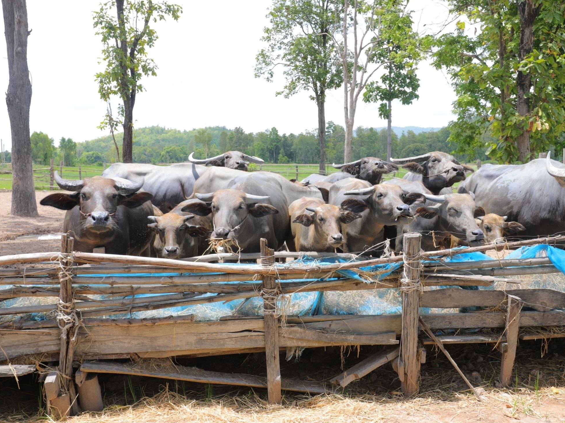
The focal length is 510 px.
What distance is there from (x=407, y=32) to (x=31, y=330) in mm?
15396

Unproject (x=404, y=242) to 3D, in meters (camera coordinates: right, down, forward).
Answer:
(0.99, 0.25, 4.12)

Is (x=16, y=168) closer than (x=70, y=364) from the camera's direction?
No

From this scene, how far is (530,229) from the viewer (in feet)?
22.4

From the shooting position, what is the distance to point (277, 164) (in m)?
31.2

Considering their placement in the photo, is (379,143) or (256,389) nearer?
(256,389)

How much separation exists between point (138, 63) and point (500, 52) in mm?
10526

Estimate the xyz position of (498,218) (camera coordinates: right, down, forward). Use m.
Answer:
(2.72, 0.08, 6.29)

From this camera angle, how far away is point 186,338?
14.1 feet

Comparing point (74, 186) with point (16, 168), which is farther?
point (16, 168)

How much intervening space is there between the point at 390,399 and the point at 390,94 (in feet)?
68.1

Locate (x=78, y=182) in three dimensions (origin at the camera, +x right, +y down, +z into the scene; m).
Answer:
(-2.40, -0.34, 6.23)

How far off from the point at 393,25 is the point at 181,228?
14442mm

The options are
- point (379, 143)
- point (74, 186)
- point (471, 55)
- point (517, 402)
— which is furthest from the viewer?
point (379, 143)

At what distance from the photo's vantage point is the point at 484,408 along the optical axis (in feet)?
13.0

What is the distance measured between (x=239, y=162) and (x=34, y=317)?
631cm

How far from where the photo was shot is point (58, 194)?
586cm

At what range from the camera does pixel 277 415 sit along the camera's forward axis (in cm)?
404

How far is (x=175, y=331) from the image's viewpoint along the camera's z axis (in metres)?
4.28

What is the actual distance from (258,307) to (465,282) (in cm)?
178

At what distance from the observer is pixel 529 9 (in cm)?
985

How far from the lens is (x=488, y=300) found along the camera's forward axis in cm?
430

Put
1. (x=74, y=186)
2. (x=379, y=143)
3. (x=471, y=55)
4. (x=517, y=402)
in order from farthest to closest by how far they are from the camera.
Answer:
(x=379, y=143)
(x=471, y=55)
(x=74, y=186)
(x=517, y=402)
